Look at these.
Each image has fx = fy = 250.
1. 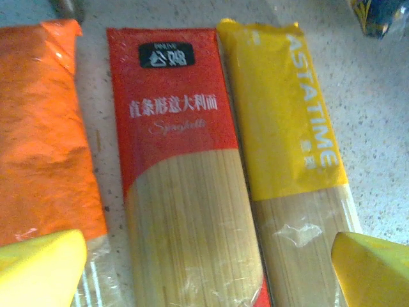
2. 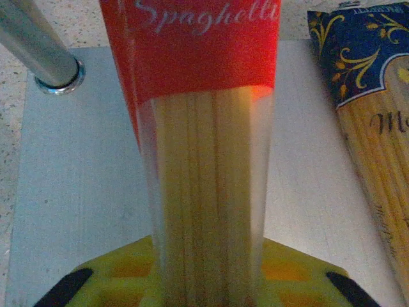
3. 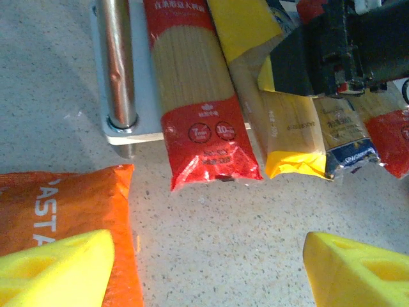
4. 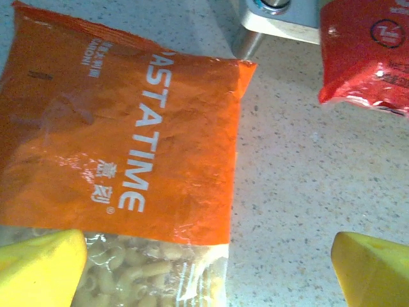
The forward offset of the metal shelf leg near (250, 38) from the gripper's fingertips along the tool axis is 166 mm.
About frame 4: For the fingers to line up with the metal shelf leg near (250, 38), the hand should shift 35 mm right.
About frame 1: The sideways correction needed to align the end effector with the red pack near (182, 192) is 17 mm left.
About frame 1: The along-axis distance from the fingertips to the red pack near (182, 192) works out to 65 mm.
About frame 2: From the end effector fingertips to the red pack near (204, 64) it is 68 mm.
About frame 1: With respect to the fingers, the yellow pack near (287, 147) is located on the right.
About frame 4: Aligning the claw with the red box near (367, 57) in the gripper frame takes 96 mm right and 56 mm up.
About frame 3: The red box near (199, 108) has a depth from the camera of 234 mm.
